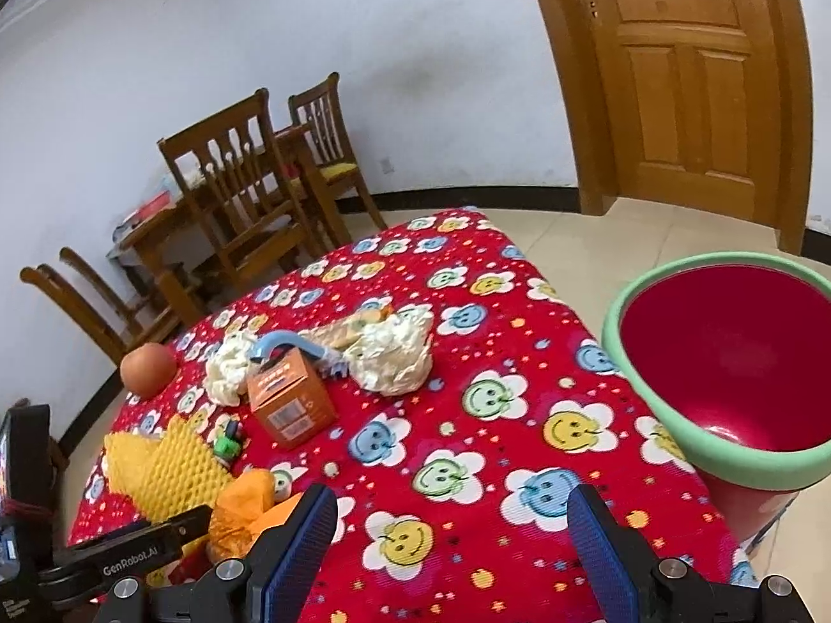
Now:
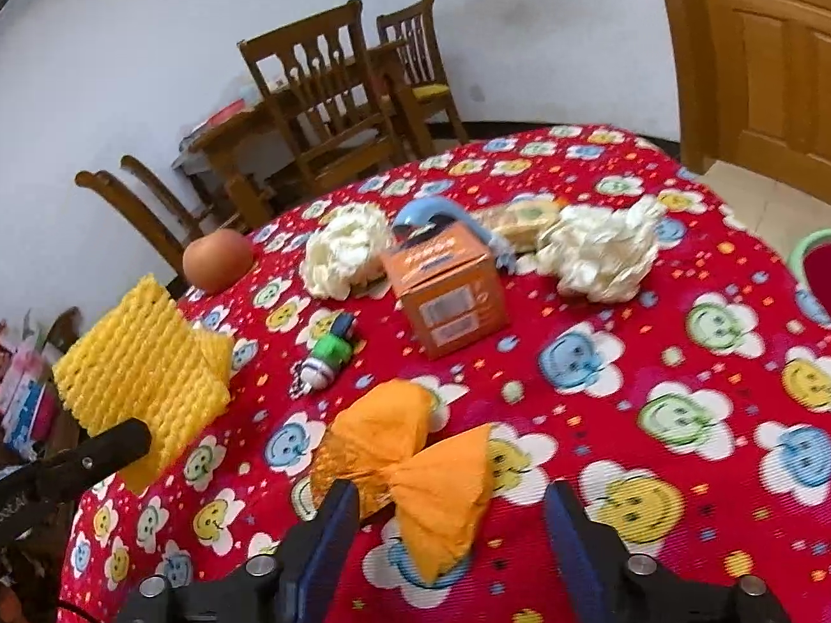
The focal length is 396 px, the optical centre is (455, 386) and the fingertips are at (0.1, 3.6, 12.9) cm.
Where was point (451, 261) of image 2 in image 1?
[285, 382]
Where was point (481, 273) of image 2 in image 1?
[305, 388]
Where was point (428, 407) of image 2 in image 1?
[269, 484]
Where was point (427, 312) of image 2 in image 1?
[274, 419]
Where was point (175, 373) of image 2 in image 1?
[122, 471]
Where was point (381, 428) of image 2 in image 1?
[244, 500]
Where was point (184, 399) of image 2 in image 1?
[130, 488]
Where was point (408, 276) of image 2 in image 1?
[259, 396]
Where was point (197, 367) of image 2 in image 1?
[139, 464]
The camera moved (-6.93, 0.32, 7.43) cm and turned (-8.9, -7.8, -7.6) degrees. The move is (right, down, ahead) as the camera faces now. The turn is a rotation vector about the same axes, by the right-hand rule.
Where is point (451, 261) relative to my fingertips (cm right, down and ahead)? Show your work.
In image 1: (285, 382)
Lens distortion: too large to triangulate
Depth by eye ~ 16.2 cm
Right of the camera ~ -0.2 cm
Down from the camera ~ -5.3 cm
From the fingertips = (right, down, depth) - fingertips = (-0.2, -5.3, 16.2) - (0.1, 3.6, 12.9) = (-0.3, -8.9, 3.3) cm
If I closed now, would that point be between the fingertips? no
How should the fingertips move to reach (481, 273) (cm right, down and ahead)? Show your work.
In image 1: (305, 388)
Lens distortion: too large to triangulate
Depth by eye ~ 16.4 cm
Right of the camera = (x - centre x) * depth / focal length = (481 - 455) * 16.4 / 396 = 1.1 cm
Down from the camera = (y - centre y) * depth / focal length = (273 - 386) * 16.4 / 396 = -4.7 cm
From the fingertips = (right, down, depth) - fingertips = (1.1, -4.7, 16.4) - (0.1, 3.6, 12.9) = (1.0, -8.3, 3.5) cm
If I closed now, would that point be between the fingertips? no
